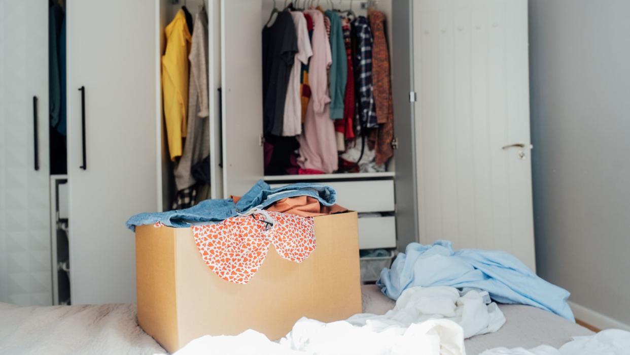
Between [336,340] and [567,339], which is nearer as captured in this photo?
[336,340]

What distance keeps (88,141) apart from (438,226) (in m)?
1.93

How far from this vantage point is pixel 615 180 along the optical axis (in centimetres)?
200

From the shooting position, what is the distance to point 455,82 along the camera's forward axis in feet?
8.29

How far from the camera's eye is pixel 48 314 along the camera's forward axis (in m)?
1.12

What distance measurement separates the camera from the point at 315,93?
2.66 m

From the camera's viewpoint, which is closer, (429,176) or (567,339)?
(567,339)

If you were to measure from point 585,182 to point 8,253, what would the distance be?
2.97m

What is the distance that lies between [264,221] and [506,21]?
2.16 metres

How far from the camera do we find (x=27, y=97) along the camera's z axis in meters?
2.24

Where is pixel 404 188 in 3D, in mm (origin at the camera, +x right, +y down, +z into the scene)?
(511, 61, 2469)

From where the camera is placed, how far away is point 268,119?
2.68 m

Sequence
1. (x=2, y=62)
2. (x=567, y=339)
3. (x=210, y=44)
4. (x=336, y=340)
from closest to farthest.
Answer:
(x=336, y=340) < (x=567, y=339) < (x=210, y=44) < (x=2, y=62)

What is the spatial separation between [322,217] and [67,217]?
1.80 m

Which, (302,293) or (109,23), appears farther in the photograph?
(109,23)

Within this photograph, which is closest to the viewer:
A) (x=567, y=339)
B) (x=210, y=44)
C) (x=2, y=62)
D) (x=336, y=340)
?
(x=336, y=340)

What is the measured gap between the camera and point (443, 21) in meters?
2.52

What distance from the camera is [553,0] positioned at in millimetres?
2439

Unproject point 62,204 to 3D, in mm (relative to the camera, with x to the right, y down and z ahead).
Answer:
(-1357, 145, 2314)

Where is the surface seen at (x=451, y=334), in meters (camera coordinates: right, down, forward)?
(0.23, 0.26, 0.71)

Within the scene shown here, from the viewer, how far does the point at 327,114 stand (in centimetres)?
272

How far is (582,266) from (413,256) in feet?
4.81

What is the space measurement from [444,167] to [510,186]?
0.39 m
